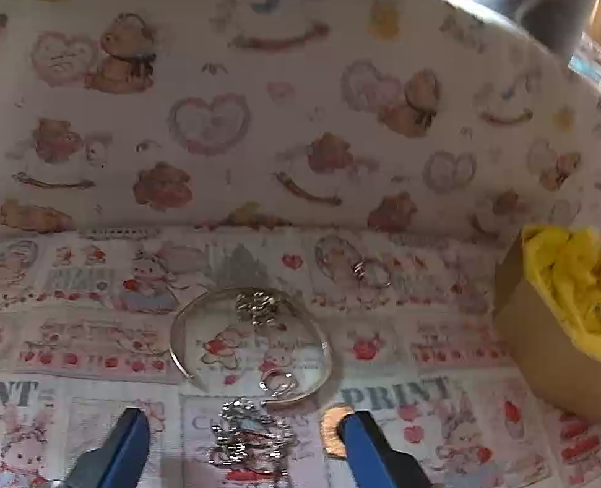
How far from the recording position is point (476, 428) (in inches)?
5.62

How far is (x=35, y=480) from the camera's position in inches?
3.44

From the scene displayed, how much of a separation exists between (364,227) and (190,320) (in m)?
0.12

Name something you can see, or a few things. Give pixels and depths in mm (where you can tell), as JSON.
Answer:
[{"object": "silver bangle", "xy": [246, 337]}, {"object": "small ring", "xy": [361, 271]}, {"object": "copper-coloured disc", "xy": [332, 430], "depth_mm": 133}, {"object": "silver chain", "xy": [246, 435]}]

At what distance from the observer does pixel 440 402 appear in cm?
15.1

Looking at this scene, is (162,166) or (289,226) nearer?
(162,166)

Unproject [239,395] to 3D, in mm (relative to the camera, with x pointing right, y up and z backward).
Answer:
(-23, -58, -136)

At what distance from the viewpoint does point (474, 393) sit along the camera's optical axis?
15.7 cm

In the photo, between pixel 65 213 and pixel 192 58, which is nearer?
pixel 192 58

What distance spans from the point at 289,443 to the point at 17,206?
0.18 meters

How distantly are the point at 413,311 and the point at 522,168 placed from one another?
124 millimetres

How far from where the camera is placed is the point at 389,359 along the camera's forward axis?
16.4 centimetres

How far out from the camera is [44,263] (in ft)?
0.53

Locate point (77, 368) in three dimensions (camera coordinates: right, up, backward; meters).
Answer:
(-0.087, -0.047, -0.124)

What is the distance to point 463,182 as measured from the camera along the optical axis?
0.704ft

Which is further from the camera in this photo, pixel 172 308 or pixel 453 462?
pixel 172 308

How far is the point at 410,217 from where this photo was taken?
0.23m

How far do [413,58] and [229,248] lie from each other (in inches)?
5.21
